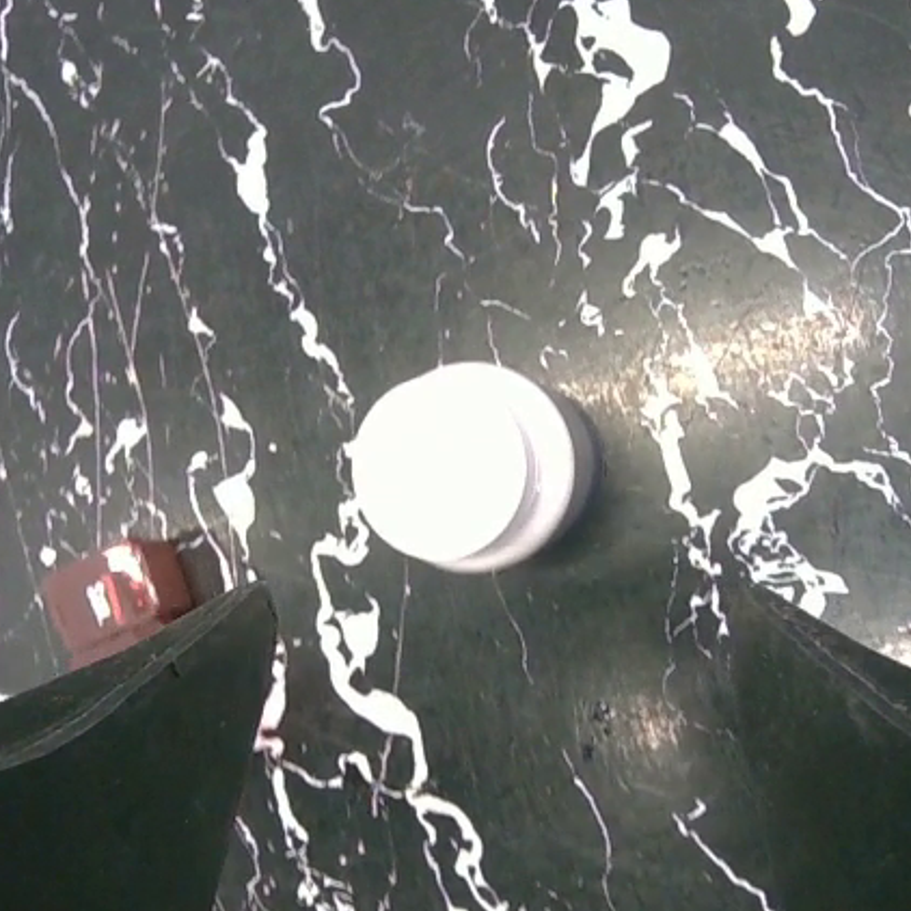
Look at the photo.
> Say whether the white bottle located at column 473, row 469 is less than 3 inches from the pincer tips.
yep
